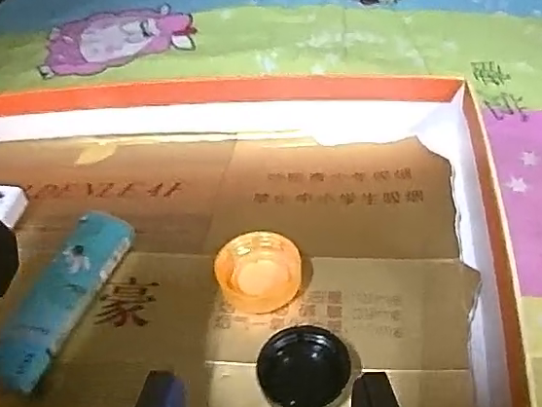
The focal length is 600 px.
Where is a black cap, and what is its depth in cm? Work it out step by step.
Position in the image: (304, 369)
Endpoints: (271, 336), (338, 404)
Size in the image = √((338 - 271)² + (404 - 336)²) = 95 px
True size ≈ 3.1 cm
Distance from the camera = focal length × true size / size in the image = 600 × 3.1 / 95 = 19.6 cm
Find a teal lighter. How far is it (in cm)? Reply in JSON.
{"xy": [57, 304], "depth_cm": 21.2}
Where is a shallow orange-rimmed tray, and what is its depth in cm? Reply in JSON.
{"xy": [480, 171], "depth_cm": 23.0}
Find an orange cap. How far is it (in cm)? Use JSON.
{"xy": [257, 272], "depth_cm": 21.7}
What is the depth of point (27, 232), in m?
0.26
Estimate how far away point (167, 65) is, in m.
0.37
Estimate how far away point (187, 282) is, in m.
0.23
